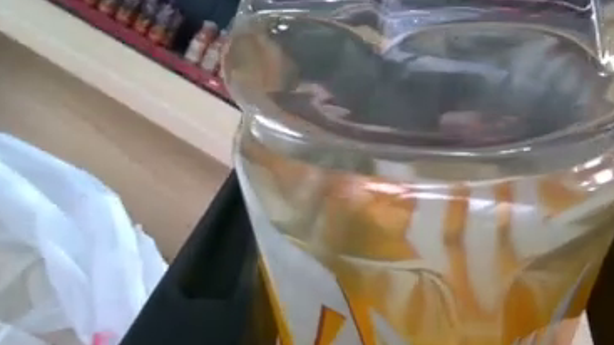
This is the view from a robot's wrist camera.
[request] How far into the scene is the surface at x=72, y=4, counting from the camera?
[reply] About 87 inches.
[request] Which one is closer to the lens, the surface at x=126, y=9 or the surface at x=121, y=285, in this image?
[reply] The surface at x=121, y=285, I think.
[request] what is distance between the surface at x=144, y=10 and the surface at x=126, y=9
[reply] 3 inches or so.
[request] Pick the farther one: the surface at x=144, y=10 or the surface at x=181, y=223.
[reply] The surface at x=144, y=10.
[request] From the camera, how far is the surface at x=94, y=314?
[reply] It's 17 inches away.
